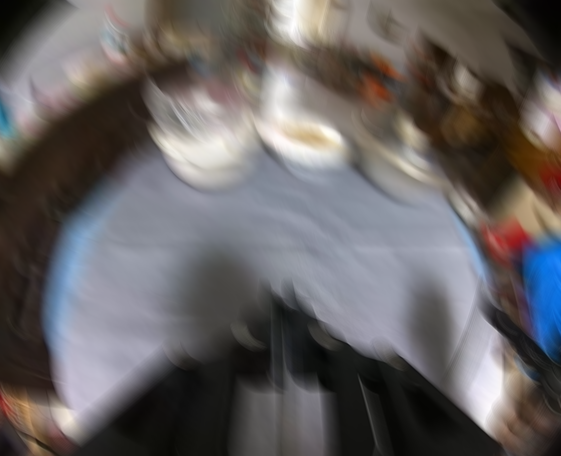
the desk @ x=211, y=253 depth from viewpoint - 0.280 m
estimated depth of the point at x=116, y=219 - 0.281 m
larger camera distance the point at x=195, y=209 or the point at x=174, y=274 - the point at x=195, y=209
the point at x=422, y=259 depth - 0.332 m
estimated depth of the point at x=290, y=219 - 0.335 m
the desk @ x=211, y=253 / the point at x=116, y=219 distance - 0.184 m
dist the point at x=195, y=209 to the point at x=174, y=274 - 0.112 m
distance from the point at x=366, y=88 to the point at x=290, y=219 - 4.132 m
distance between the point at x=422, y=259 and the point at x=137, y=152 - 0.660 m
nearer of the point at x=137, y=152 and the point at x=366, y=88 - the point at x=137, y=152
